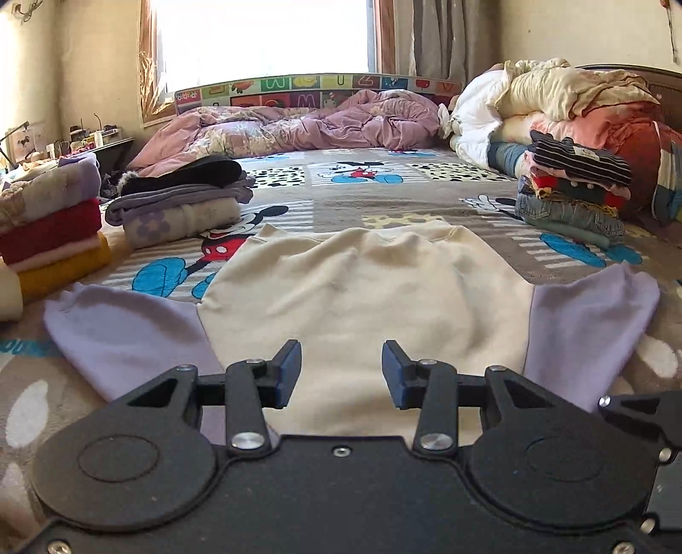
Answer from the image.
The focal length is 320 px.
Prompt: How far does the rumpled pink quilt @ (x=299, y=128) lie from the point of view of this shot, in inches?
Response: About 55 in

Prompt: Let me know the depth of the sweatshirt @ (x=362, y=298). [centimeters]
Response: About 31 cm

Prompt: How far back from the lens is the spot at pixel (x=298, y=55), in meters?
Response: About 1.58 m

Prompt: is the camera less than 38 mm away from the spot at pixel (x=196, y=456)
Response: Nope

